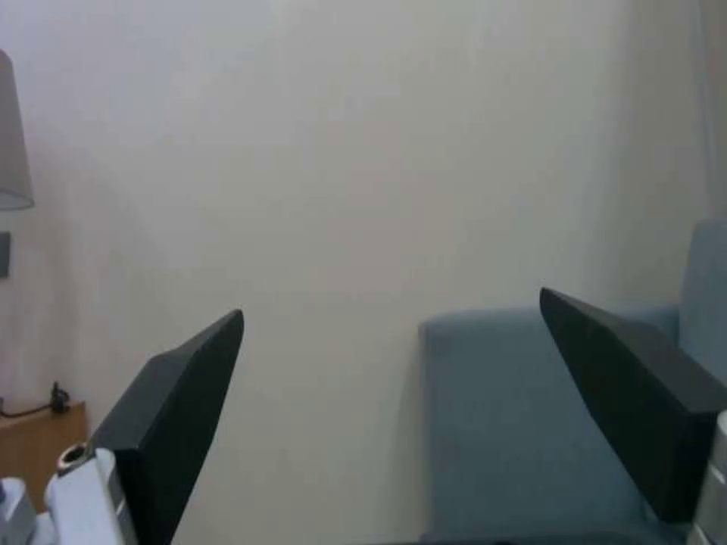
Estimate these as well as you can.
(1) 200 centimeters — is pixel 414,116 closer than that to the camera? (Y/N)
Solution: Y
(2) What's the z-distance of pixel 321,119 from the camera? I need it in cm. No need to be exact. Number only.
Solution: 96
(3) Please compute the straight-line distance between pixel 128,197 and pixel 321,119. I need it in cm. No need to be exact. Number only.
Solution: 52
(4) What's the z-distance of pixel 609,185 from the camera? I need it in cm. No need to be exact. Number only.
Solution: 93
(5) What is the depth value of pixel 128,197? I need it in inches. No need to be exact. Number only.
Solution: 38
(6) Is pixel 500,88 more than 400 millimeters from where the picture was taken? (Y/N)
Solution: Y
